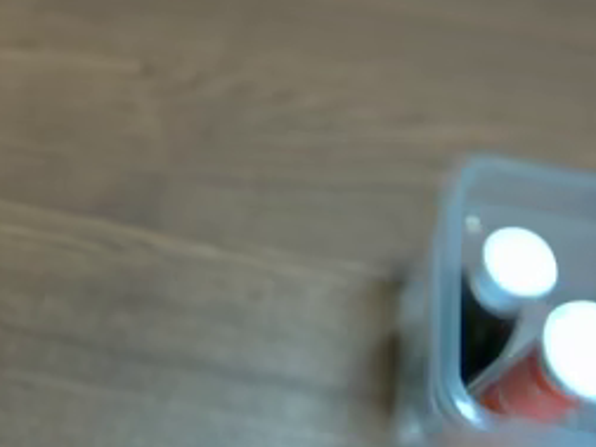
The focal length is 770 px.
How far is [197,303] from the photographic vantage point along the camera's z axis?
41.1cm

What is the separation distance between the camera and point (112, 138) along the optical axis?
0.457m

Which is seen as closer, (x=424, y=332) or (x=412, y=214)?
(x=424, y=332)

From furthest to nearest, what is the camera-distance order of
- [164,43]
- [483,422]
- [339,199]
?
[164,43] > [339,199] > [483,422]

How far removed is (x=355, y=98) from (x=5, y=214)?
0.765ft

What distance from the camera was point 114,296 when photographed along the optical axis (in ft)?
1.324

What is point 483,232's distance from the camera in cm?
39.7

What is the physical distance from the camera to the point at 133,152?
0.454m

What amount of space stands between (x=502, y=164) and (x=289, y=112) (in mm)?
165

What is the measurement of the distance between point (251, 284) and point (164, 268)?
4.9 cm

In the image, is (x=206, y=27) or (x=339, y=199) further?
(x=206, y=27)

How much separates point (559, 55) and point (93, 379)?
1.285ft

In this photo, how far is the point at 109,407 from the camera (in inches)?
14.63

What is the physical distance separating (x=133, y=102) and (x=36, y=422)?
20.8cm

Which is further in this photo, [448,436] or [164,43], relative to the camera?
[164,43]

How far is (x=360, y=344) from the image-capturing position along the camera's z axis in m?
0.418

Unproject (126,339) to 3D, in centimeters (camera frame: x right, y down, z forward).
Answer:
(-9.0, 6.1, 39.2)

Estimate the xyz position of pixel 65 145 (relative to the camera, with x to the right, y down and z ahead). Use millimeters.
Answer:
(-139, -47, 448)

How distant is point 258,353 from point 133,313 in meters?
0.070

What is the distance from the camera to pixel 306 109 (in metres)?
0.497

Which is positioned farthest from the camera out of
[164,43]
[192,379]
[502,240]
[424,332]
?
[164,43]

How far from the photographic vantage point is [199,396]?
0.384 meters

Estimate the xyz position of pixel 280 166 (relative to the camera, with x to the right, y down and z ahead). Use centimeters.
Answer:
(-1.2, -3.4, 46.9)
